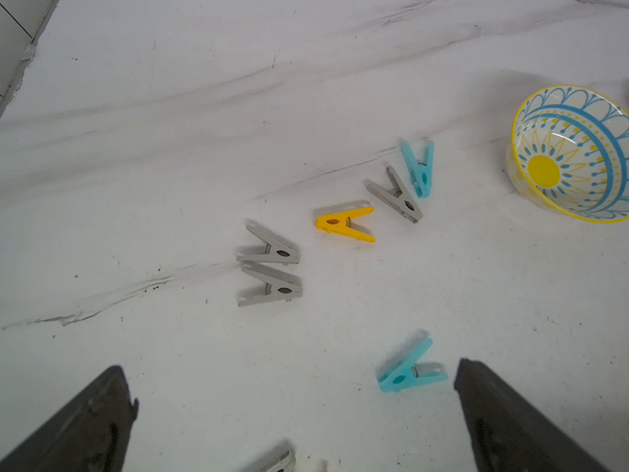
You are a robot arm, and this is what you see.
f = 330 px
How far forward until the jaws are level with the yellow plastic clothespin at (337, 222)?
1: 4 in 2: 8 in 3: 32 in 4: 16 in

2

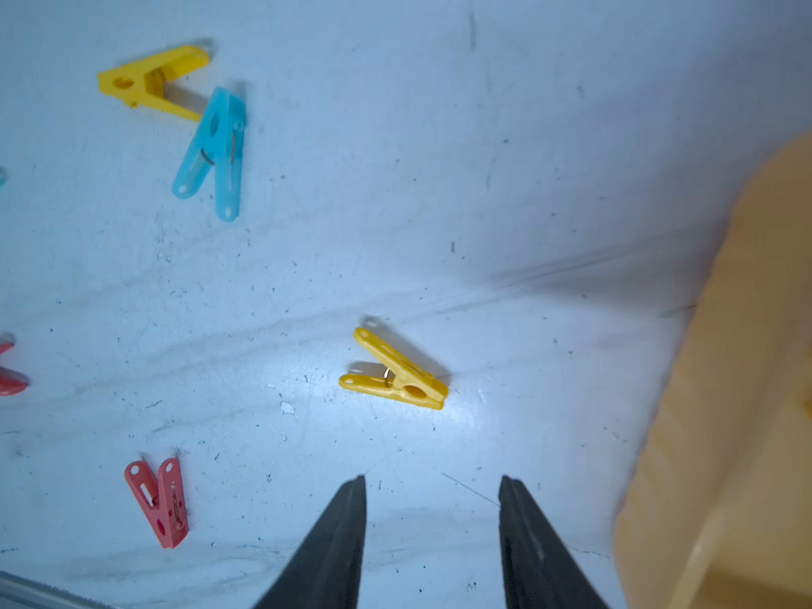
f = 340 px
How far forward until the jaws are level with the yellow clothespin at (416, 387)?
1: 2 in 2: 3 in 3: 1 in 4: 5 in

2

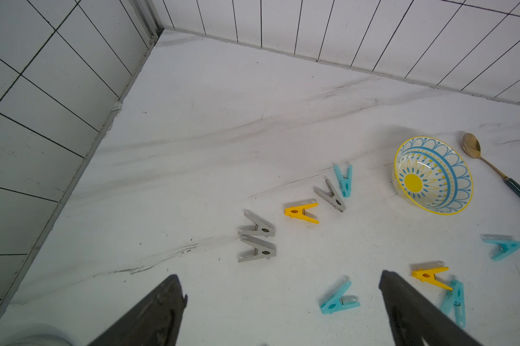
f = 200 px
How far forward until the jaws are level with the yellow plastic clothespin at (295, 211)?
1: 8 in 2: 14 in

1

